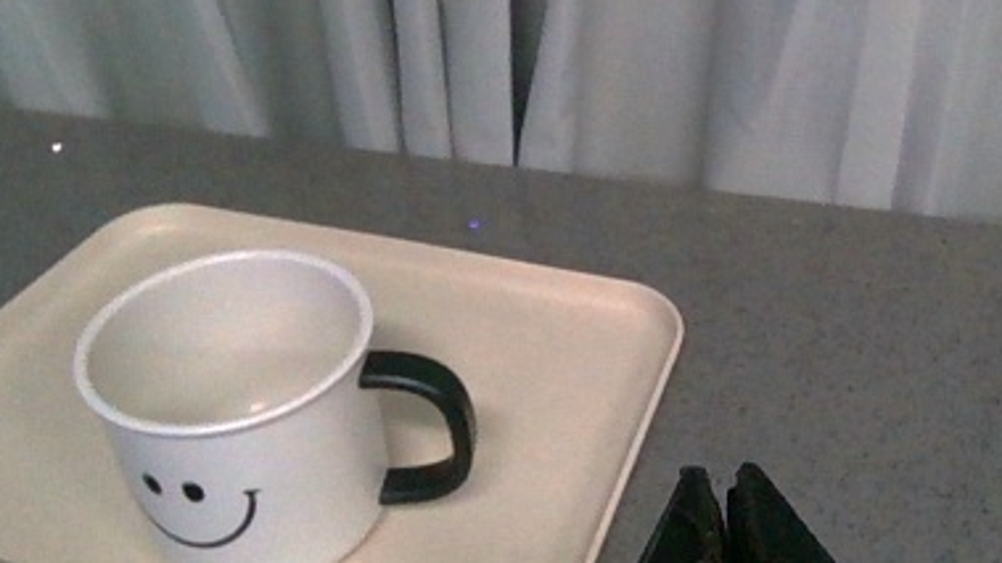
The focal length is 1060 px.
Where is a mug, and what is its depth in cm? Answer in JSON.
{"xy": [228, 368], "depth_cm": 39.3}
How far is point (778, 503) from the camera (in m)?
0.093
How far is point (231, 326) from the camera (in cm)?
39.1
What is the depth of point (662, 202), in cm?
58.3
